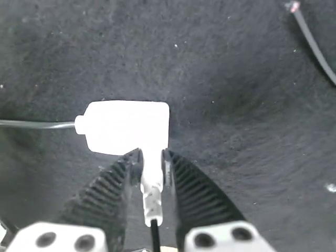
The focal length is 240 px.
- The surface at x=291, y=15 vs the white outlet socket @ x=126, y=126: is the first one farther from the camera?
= no
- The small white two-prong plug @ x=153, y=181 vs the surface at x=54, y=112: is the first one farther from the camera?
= no
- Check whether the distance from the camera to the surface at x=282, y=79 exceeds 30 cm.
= no
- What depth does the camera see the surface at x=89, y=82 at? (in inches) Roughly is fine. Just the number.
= 5
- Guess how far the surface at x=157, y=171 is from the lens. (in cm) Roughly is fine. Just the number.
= 12
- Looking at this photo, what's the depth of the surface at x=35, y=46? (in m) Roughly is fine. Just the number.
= 0.13
